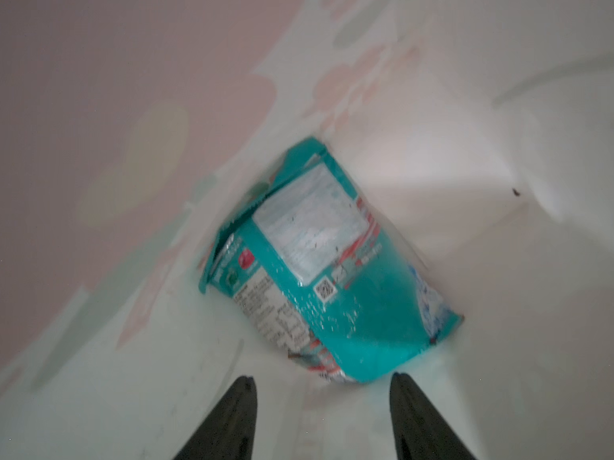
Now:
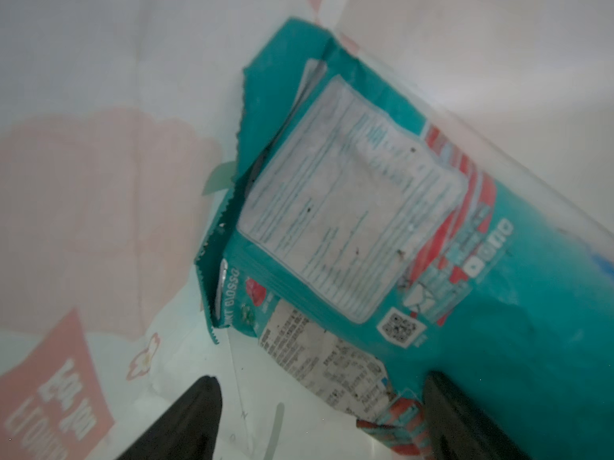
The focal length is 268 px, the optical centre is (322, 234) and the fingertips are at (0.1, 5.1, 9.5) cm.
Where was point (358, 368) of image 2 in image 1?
[296, 319]
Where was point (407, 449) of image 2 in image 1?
[317, 368]
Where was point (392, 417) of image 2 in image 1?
[310, 349]
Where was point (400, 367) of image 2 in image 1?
[319, 315]
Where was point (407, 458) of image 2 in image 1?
[316, 372]
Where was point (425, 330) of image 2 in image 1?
[336, 293]
